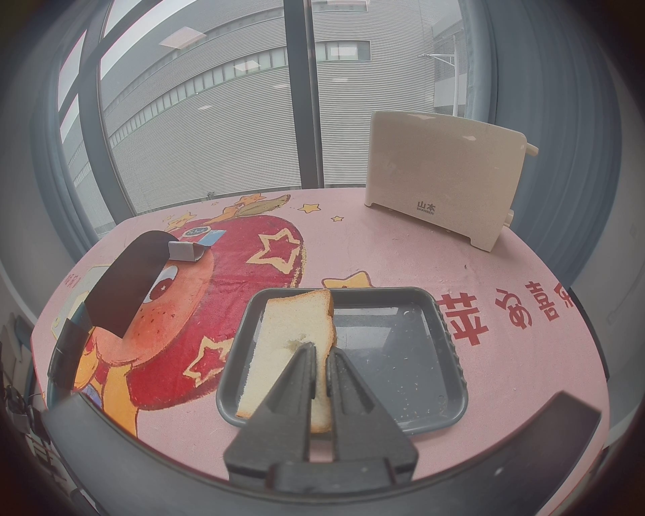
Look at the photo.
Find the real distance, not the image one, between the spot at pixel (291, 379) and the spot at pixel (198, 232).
32.0 cm

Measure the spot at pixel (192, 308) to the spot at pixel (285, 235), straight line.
14.9 cm

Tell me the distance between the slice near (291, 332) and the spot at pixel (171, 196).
129.8 cm

